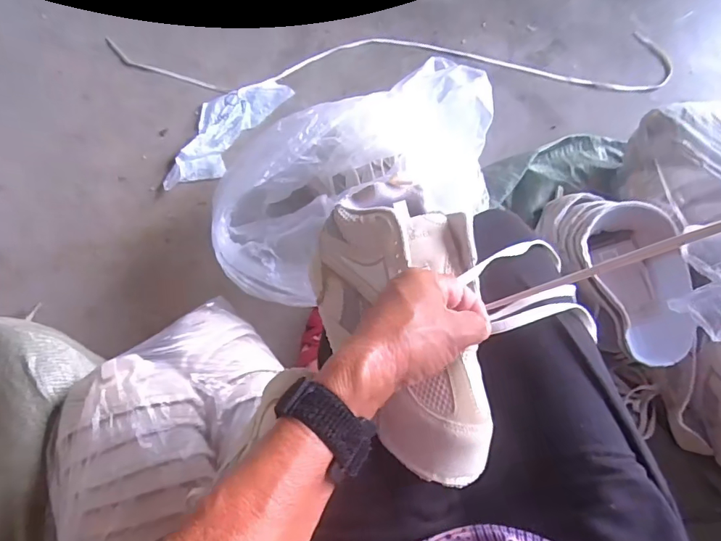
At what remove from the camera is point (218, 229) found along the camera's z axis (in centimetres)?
70.7

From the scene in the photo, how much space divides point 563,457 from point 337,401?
0.182 meters

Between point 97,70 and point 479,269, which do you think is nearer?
point 479,269

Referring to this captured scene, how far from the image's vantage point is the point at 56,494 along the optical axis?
1.700 feet

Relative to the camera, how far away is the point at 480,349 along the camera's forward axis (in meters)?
0.357

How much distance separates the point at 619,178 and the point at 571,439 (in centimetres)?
64.1

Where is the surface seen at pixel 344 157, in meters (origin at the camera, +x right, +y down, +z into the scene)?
(-0.025, -0.177, 0.719)

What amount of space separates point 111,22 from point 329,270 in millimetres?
1043

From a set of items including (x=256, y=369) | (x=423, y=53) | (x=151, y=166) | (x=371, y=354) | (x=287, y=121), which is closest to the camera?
(x=371, y=354)

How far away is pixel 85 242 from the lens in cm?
85.6

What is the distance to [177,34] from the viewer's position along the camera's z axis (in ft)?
3.465

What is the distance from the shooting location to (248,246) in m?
0.692

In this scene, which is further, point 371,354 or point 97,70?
point 97,70

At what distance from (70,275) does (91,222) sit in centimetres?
10.5

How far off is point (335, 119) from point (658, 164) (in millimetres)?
524

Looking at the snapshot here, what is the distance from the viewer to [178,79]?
3.287 ft

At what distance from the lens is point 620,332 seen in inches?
25.97

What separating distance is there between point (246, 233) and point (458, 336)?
0.567 m

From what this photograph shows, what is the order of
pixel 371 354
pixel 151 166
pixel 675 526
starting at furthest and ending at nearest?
pixel 151 166, pixel 675 526, pixel 371 354

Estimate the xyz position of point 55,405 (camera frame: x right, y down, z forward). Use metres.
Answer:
(-0.371, 0.164, 0.562)

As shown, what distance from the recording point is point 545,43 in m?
0.981

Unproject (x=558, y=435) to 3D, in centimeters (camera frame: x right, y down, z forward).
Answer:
(13.8, 11.6, 32.4)
